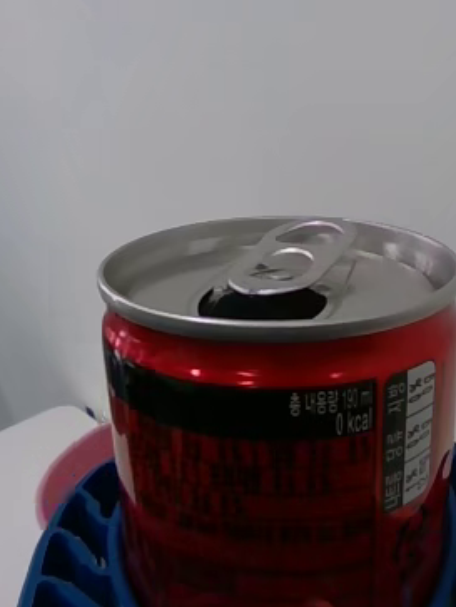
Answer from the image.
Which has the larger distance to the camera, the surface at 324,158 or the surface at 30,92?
The surface at 30,92.
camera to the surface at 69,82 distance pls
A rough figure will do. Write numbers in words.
Seventy-five centimetres.
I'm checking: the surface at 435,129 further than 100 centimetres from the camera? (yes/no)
No.
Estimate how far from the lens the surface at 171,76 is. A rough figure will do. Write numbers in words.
Sixty centimetres.
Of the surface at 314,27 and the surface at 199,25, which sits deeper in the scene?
The surface at 199,25.
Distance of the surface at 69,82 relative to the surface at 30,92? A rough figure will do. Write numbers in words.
Eleven centimetres.
